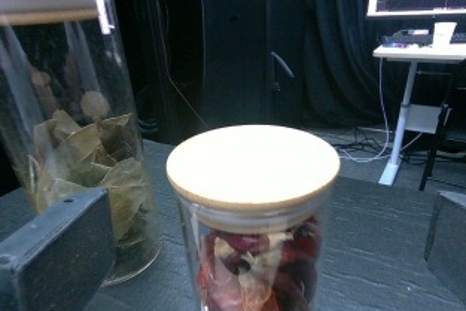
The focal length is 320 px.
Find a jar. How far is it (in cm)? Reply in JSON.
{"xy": [39, 45], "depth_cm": 12.8}
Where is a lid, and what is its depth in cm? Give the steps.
Pixel: (247, 168)
Edge pixels: (167, 168), (338, 168)
Apparent size = 338 - 167 = 171 px
Actual size: about 6.3 cm
Depth = focal length * actual size / apparent size = 320 * 6.3 / 171 = 11.8 cm
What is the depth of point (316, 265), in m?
0.14
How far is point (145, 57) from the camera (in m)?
1.49
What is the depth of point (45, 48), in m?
0.13
